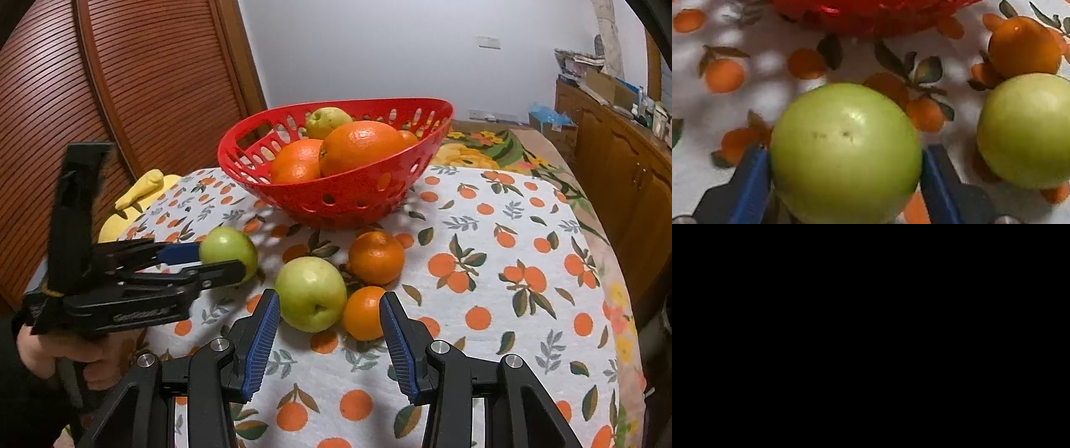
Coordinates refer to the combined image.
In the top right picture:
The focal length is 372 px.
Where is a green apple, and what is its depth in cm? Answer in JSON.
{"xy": [844, 158], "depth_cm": 9.9}
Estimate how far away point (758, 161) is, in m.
0.10
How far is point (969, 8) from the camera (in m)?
0.24
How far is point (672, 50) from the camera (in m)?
0.19
